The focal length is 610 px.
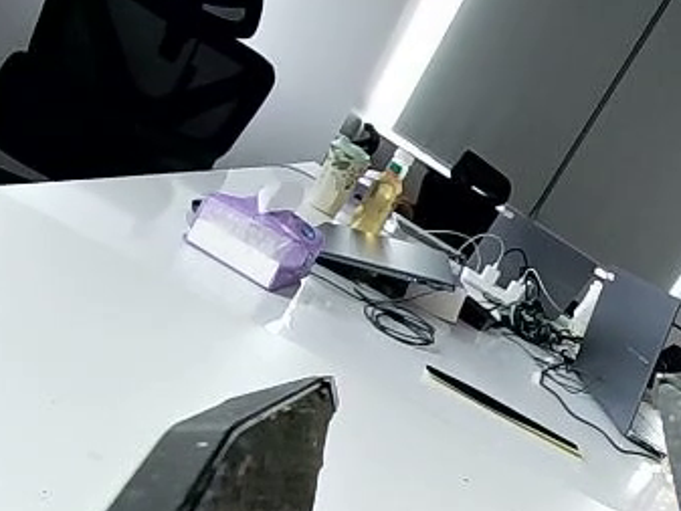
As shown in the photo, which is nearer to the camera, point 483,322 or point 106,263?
point 106,263

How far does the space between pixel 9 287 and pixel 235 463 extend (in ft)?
1.25

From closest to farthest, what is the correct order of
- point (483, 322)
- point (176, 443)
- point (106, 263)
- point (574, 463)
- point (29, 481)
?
point (176, 443) < point (29, 481) < point (106, 263) < point (574, 463) < point (483, 322)

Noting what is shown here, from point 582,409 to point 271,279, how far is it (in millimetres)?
553

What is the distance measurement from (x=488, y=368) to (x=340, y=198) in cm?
55.5

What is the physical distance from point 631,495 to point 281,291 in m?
0.46

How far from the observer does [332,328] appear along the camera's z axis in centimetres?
65.0

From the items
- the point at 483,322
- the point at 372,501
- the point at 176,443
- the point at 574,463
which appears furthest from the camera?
the point at 483,322

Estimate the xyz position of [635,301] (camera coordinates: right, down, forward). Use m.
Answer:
(0.499, 0.072, 0.975)

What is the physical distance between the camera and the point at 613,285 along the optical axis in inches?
42.76

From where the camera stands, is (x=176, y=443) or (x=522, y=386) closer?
(x=176, y=443)

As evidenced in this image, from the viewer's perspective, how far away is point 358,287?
0.87 m

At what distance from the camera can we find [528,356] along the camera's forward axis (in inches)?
42.46

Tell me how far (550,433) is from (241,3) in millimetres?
1347

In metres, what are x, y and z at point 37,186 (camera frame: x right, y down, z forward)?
(-0.247, -0.052, 0.605)

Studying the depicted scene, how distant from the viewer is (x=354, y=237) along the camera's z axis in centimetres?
105.3

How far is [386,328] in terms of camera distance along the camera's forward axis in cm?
74.9

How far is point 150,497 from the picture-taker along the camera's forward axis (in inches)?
2.60

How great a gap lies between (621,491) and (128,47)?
4.897ft

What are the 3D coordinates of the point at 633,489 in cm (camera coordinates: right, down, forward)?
(34.7, 27.9, 65.6)

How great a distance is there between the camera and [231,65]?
1710mm

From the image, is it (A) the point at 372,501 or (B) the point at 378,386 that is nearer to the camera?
(A) the point at 372,501

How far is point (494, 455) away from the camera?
0.53 m
